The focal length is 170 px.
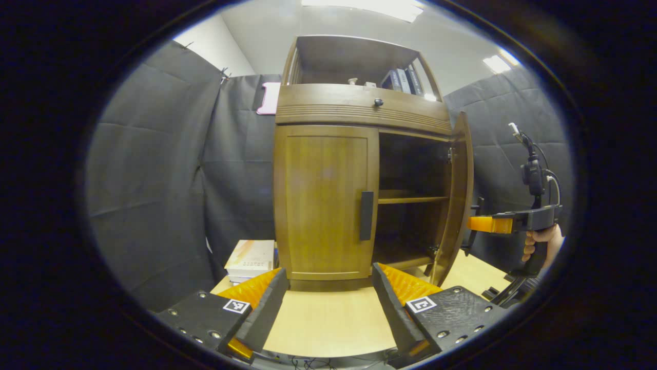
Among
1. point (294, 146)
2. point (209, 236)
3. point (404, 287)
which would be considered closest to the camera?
point (404, 287)

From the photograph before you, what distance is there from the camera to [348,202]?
45.0 centimetres

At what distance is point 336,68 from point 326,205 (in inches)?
33.90

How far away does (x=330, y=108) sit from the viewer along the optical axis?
0.418 metres

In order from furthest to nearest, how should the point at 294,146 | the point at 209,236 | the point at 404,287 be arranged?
the point at 209,236 → the point at 294,146 → the point at 404,287

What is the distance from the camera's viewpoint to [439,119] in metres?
0.421

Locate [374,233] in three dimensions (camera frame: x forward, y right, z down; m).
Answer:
(0.462, 0.139, 0.158)

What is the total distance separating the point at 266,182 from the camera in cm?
93.6

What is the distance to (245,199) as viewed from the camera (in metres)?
0.894

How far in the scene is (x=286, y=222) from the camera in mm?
441

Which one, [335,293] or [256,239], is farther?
[256,239]

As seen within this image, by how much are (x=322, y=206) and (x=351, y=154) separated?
0.590 ft

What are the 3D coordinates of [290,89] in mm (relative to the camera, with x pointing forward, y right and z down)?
(411, -117, -340)

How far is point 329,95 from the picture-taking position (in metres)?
0.415

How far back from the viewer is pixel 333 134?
0.425 m

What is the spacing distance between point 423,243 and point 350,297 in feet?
1.369

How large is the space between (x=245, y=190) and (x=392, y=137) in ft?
2.765

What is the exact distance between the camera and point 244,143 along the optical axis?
0.897 m

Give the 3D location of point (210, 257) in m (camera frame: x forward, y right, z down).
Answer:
(0.717, -0.719, 0.486)

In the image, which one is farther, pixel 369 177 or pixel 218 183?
pixel 218 183

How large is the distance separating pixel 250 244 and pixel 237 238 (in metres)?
0.323

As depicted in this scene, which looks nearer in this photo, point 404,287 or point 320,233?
point 404,287

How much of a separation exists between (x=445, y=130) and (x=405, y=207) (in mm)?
530
